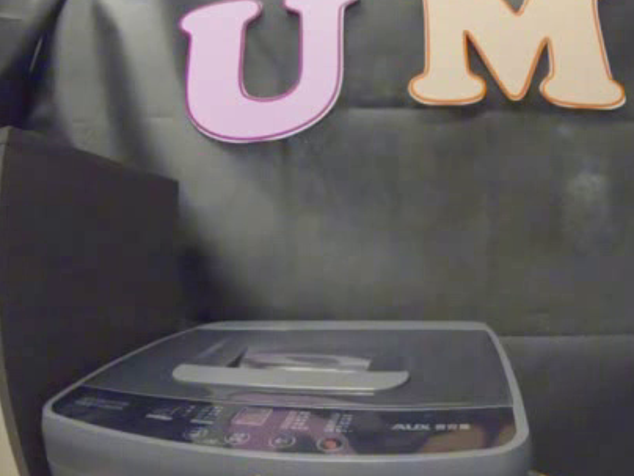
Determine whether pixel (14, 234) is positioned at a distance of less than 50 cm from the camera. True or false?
True
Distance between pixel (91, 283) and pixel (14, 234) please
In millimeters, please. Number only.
127
